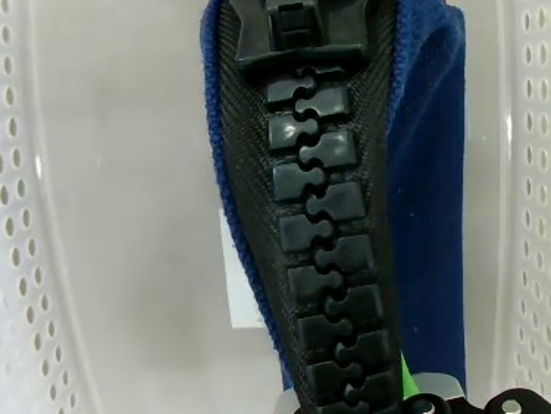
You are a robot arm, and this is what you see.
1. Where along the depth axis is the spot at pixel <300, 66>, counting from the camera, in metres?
In this image, the depth of the spot at pixel <300, 66> is roughly 0.079 metres.
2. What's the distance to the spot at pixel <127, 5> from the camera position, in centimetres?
The estimated depth of the spot at pixel <127, 5> from the camera is 18.5 centimetres.
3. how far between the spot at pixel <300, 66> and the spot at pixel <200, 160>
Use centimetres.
The direct distance between the spot at pixel <300, 66> and the spot at pixel <200, 160> works out to 12.3 centimetres.
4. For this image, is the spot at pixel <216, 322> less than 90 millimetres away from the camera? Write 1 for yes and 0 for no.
0
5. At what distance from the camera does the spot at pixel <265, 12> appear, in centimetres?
The distance between the lens and the spot at pixel <265, 12> is 8.4 centimetres.
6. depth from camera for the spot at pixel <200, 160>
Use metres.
The distance from the camera to the spot at pixel <200, 160> is 0.198 metres.
